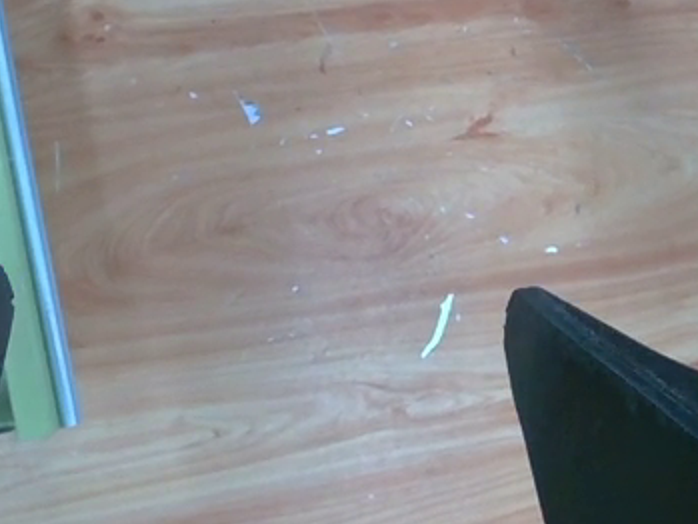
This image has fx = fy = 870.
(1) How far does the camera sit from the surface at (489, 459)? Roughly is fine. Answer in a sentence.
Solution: The depth of the surface at (489, 459) is 43 centimetres.
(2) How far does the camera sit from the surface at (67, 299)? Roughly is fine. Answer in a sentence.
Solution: The depth of the surface at (67, 299) is 38 centimetres.
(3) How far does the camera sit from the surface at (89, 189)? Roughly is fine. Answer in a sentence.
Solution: The depth of the surface at (89, 189) is 38 centimetres.
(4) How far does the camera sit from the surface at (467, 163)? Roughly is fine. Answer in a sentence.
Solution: The depth of the surface at (467, 163) is 44 centimetres.
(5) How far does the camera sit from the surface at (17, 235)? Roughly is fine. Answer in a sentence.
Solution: The depth of the surface at (17, 235) is 25 centimetres.
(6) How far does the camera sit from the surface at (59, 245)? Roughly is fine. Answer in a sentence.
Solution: The depth of the surface at (59, 245) is 38 centimetres.
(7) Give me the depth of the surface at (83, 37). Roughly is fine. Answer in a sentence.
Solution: Measured from the camera, the surface at (83, 37) is 39 centimetres away.
